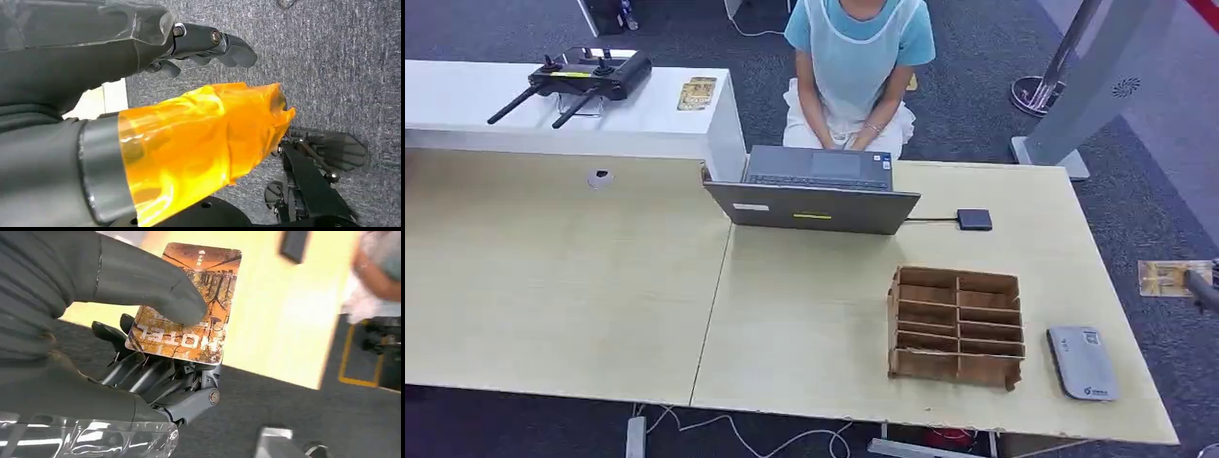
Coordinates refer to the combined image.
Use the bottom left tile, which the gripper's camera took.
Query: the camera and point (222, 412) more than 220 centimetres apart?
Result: nope
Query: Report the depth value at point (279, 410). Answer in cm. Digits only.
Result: 151.8
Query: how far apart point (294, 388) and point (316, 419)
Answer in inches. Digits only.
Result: 16.1
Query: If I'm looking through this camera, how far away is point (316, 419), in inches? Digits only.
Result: 67.4
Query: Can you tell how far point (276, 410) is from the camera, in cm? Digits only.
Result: 150.9
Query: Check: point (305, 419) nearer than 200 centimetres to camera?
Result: yep
